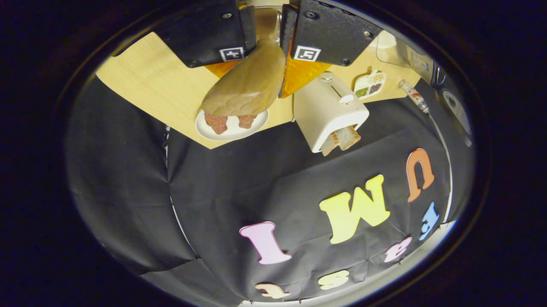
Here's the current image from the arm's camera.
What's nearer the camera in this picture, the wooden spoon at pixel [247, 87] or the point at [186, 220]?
The wooden spoon at pixel [247, 87]
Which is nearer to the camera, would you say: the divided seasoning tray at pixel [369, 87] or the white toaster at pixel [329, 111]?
The white toaster
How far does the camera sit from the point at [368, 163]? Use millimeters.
Roughly 514 millimeters
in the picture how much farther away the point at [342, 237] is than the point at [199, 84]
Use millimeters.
Roughly 249 millimeters
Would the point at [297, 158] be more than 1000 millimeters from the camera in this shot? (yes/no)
No
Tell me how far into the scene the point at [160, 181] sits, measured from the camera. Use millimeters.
Roughly 552 millimeters
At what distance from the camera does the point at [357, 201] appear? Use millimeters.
Roughly 496 millimeters
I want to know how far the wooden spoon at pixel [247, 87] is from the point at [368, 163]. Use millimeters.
Roughly 655 millimeters
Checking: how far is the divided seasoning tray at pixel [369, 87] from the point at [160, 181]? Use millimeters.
Roughly 1067 millimeters
